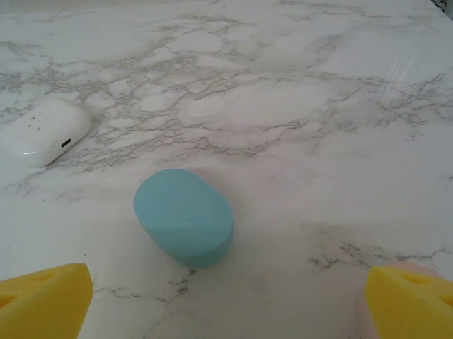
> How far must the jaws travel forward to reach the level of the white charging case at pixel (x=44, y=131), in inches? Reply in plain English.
The axial distance from the jaws to the white charging case at pixel (x=44, y=131) is 5in.
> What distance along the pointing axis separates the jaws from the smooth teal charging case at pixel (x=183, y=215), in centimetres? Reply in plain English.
In the gripper's forward direction, the gap from the tips to the smooth teal charging case at pixel (x=183, y=215) measures 5cm.
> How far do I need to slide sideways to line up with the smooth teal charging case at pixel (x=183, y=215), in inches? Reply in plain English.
Compared with the fingertips, the smooth teal charging case at pixel (x=183, y=215) sits off to the side by 1in left.
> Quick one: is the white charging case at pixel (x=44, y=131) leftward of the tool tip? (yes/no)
Yes
